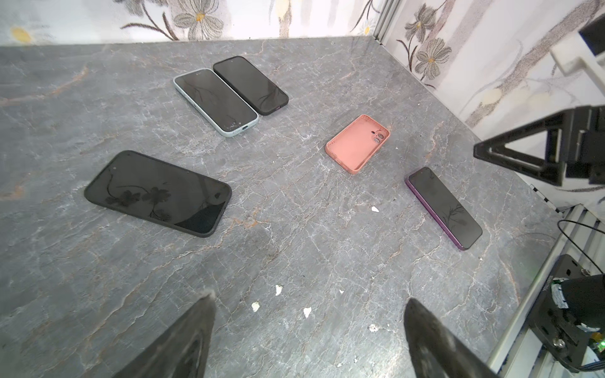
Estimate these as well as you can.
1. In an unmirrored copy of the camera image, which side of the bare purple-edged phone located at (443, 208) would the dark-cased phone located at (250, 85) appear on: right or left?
left
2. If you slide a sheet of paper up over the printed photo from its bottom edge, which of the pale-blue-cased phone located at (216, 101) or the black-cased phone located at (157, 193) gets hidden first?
the black-cased phone
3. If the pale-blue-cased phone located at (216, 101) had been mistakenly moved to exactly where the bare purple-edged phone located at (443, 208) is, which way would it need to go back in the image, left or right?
left
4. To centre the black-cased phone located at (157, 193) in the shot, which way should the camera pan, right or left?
left
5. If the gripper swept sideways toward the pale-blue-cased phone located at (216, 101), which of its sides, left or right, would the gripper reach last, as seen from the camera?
left
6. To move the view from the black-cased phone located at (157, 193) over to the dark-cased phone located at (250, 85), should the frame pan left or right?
right
